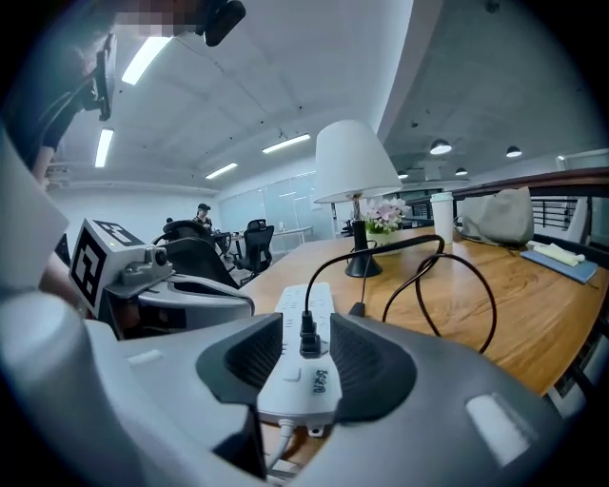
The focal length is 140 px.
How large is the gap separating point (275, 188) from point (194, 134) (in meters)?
2.734

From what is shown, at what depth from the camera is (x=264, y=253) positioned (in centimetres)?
210.8

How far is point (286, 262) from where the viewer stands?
58.3cm

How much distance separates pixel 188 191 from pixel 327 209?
485.5 cm

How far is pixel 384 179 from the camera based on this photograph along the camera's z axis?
231mm

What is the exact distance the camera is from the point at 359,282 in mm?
311

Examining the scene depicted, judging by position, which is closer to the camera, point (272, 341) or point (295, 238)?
point (272, 341)

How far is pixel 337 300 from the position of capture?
0.258 metres

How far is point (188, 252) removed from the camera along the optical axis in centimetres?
38.3

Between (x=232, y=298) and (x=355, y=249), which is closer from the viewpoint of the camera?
(x=232, y=298)

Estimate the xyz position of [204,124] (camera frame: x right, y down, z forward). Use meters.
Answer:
(-2.334, -2.744, 2.327)

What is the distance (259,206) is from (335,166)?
4.699 m

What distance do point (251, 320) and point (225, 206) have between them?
5.851 meters

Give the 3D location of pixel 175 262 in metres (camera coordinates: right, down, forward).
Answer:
(-0.461, 0.072, 0.406)

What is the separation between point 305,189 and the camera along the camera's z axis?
4.081m

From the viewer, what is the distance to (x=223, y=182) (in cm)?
478.2

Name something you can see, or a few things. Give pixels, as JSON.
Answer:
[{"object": "strip", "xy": [307, 376]}, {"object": "plug", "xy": [309, 336]}]

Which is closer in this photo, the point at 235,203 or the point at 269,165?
the point at 269,165
